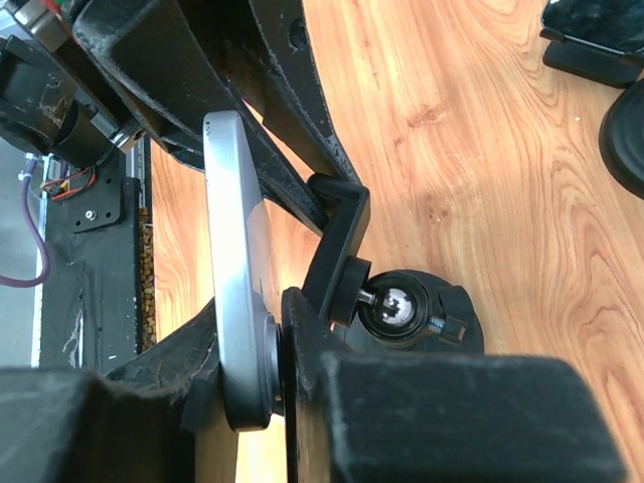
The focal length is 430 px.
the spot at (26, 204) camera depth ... 474 mm
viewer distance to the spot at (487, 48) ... 398 mm
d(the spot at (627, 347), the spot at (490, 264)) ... 102 mm
